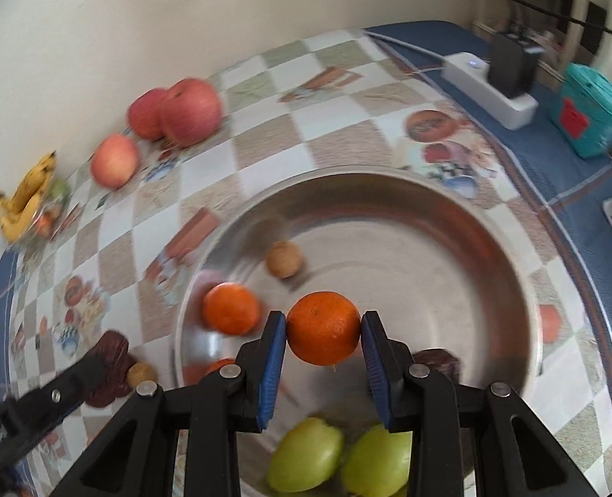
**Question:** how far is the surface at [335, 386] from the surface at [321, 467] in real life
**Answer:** about 2 inches

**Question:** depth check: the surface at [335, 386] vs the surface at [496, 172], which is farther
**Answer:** the surface at [496, 172]

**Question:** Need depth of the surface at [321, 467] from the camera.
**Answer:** about 4 inches

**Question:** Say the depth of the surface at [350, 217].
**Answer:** about 8 inches

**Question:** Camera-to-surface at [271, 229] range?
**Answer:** about 8 inches

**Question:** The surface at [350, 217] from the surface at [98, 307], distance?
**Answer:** about 11 inches

